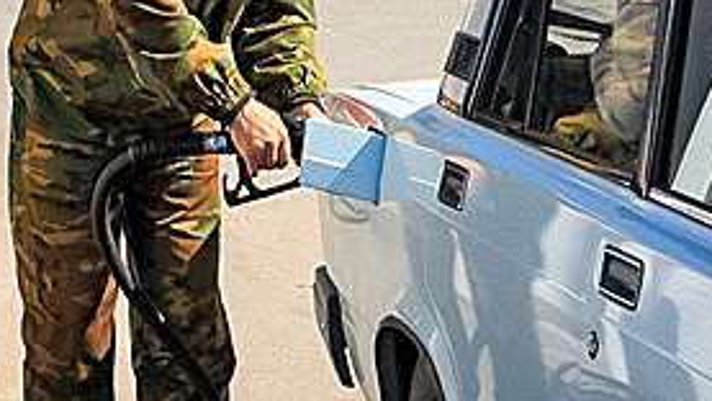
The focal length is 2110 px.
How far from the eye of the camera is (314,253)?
26.3 feet

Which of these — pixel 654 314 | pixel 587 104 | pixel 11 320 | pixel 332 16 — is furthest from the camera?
pixel 332 16

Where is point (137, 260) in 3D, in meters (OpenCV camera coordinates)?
(-0.50, 0.14, 4.83)

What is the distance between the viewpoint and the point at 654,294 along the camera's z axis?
125 inches

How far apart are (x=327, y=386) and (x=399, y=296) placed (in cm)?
216

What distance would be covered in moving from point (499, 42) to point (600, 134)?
1.56 feet

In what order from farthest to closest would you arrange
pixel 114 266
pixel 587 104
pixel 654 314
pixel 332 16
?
pixel 332 16, pixel 114 266, pixel 587 104, pixel 654 314

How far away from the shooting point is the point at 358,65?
37.8ft

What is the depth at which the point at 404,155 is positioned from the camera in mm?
4264

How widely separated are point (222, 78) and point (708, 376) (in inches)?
61.0

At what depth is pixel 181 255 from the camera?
476cm

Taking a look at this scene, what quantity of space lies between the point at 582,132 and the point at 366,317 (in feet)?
3.28

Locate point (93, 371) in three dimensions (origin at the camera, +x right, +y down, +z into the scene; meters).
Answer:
(-0.61, 0.40, 4.88)

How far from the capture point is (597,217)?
341 centimetres

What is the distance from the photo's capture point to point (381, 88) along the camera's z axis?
474 cm

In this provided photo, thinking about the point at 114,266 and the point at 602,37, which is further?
the point at 114,266

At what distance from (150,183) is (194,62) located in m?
0.56

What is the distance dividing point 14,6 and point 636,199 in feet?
36.6

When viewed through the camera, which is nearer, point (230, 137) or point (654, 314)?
point (654, 314)

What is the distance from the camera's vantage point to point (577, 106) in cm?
377

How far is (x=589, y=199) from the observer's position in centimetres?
348

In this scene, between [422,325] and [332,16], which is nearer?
[422,325]

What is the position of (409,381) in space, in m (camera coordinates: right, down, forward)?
(0.12, 0.39, 4.51)
